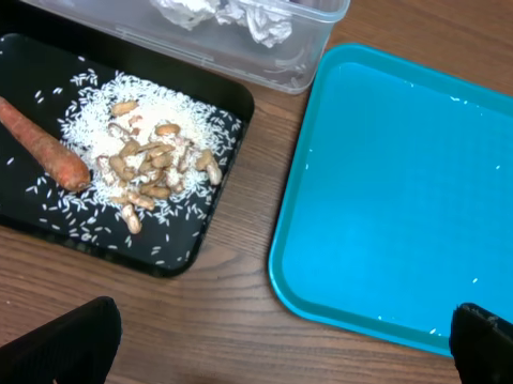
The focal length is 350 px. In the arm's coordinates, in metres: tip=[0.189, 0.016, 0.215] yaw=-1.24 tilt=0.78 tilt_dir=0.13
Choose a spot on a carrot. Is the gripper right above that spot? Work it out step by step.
Carrot: pixel (40, 157)
Where the gripper would land: (234, 306)
Error right in the image ≈ -0.168 m
Error up in the image ≈ 0.116 m
Image right, in the arm's axes = (cos(yaw), sin(yaw)) = (cos(-1.24), sin(-1.24)) = (0.325, -0.946)
Image up, in the arm's axes = (-sin(yaw), cos(yaw)) = (0.946, 0.325)
Move = error right · image right + error up · image up = -0.168 · (0.325, -0.946) + 0.116 · (0.946, 0.325) = (0.055, 0.197) m
Target = tip + move = (0.189, 0.016) + (0.055, 0.197) = (0.244, 0.213) m
Distance to move = √(0.055² + 0.197²) = 0.205 m
Lined up (within 0.02 m)? 0.205 ≥ 0.02, so no
